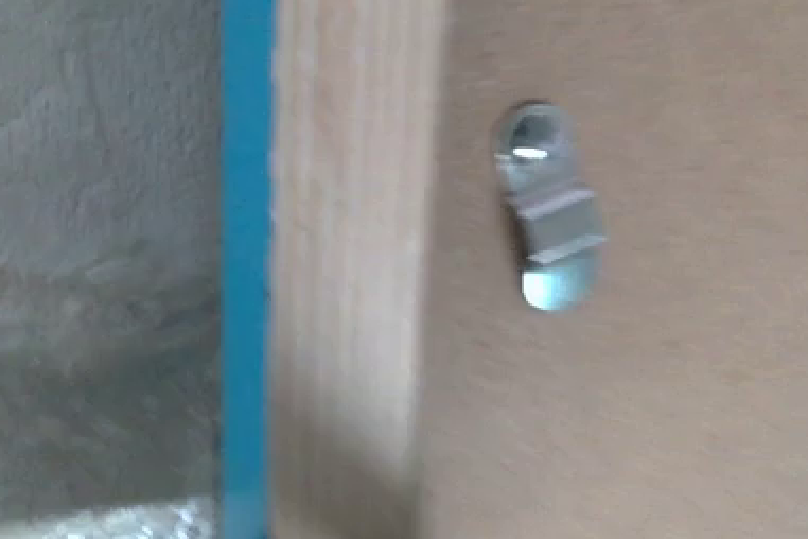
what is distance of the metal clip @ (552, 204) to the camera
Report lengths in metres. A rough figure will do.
about 0.09 m

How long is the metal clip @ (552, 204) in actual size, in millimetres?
about 25 mm

